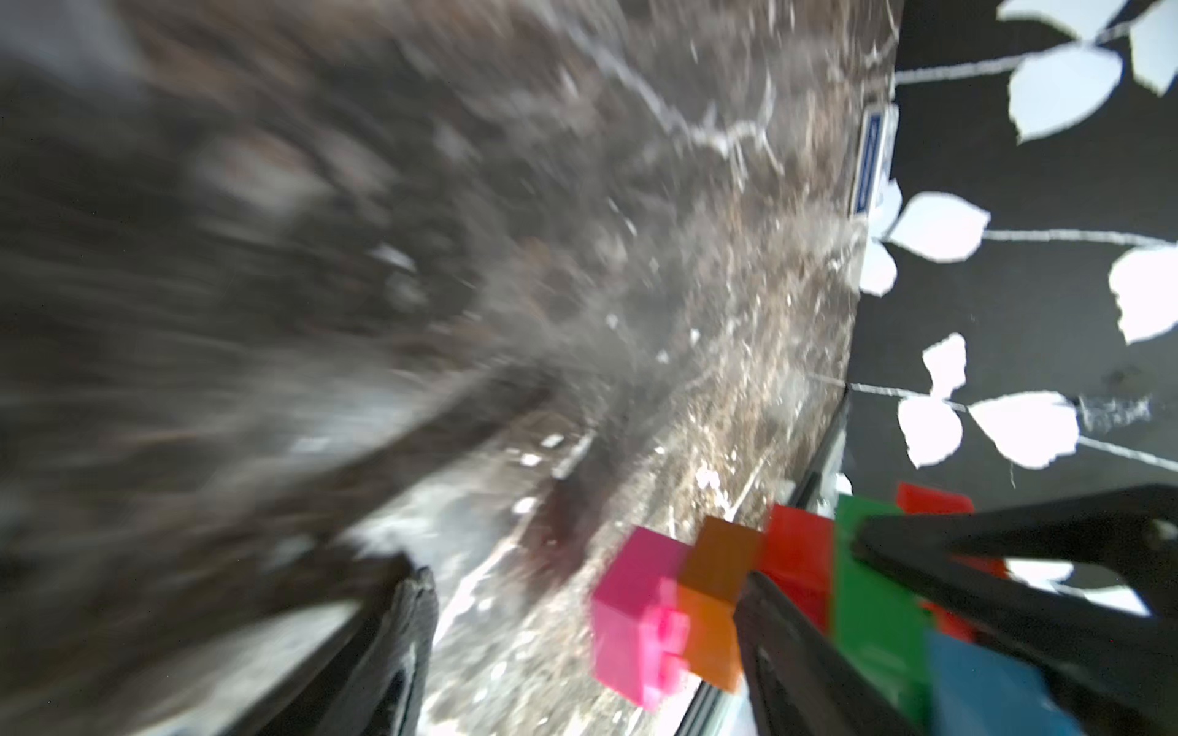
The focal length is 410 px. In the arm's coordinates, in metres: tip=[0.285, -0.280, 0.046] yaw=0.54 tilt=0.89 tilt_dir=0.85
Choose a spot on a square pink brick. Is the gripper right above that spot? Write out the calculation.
Square pink brick: pixel (635, 610)
Spot straight below the gripper: (494, 534)
Gap right in the picture ≈ 0.020 m
Gap up in the picture ≈ -0.017 m
Picture right, in the arm's axes = (cos(yaw), sin(yaw)) = (cos(0.54), sin(0.54)) = (0.858, 0.514)
Picture up, in the arm's axes = (-sin(yaw), cos(yaw)) = (-0.514, 0.858)
Move = gap right * picture right + gap up * picture up = 0.020 * (0.858, 0.514) + (-0.017) * (-0.514, 0.858) = (0.026, -0.004) m
Goal = tip + move = (0.285, -0.280) + (0.026, -0.004) = (0.311, -0.284) m
Distance to move = sqrt(0.026^2 + (-0.004)^2) = 0.026 m
Lined up (within 0.02 m)? 0.026 >= 0.02, so no
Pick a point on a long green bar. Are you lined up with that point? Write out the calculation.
Long green bar: pixel (873, 600)
Spot straight below the gripper: (494, 534)
Gap right in the picture ≈ 0.057 m
Gap up in the picture ≈ -0.011 m
Picture right, in the arm's axes = (cos(yaw), sin(yaw)) = (cos(0.54), sin(0.54)) = (0.858, 0.514)
Picture up, in the arm's axes = (-sin(yaw), cos(yaw)) = (-0.514, 0.858)
Move = gap right * picture right + gap up * picture up = 0.057 * (0.858, 0.514) + (-0.011) * (-0.514, 0.858) = (0.055, 0.020) m
Goal = tip + move = (0.285, -0.280) + (0.055, 0.020) = (0.340, -0.260) m
Distance to move = sqrt(0.055^2 + 0.020^2) = 0.059 m
Lined up (within 0.02 m)? 0.059 >= 0.02, so no
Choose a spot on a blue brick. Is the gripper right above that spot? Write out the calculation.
Blue brick: pixel (981, 689)
Spot straight below the gripper: (494, 534)
Gap right in the picture ≈ 0.045 m
Gap up in the picture ≈ -0.012 m
Picture right, in the arm's axes = (cos(yaw), sin(yaw)) = (cos(0.54), sin(0.54)) = (0.858, 0.514)
Picture up, in the arm's axes = (-sin(yaw), cos(yaw)) = (-0.514, 0.858)
Move = gap right * picture right + gap up * picture up = 0.045 * (0.858, 0.514) + (-0.012) * (-0.514, 0.858) = (0.045, 0.013) m
Goal = tip + move = (0.285, -0.280) + (0.045, 0.013) = (0.330, -0.267) m
Distance to move = sqrt(0.045^2 + 0.013^2) = 0.047 m
Lined up (within 0.02 m)? 0.047 >= 0.02, so no
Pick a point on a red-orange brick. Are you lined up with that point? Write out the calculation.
Red-orange brick: pixel (799, 561)
Spot straight below the gripper: (494, 534)
Gap right in the picture ≈ 0.058 m
Gap up in the picture ≈ -0.010 m
Picture right, in the arm's axes = (cos(yaw), sin(yaw)) = (cos(0.54), sin(0.54)) = (0.858, 0.514)
Picture up, in the arm's axes = (-sin(yaw), cos(yaw)) = (-0.514, 0.858)
Move = gap right * picture right + gap up * picture up = 0.058 * (0.858, 0.514) + (-0.010) * (-0.514, 0.858) = (0.055, 0.021) m
Goal = tip + move = (0.285, -0.280) + (0.055, 0.021) = (0.340, -0.259) m
Distance to move = sqrt(0.055^2 + 0.021^2) = 0.059 m
Lined up (within 0.02 m)? 0.059 >= 0.02, so no
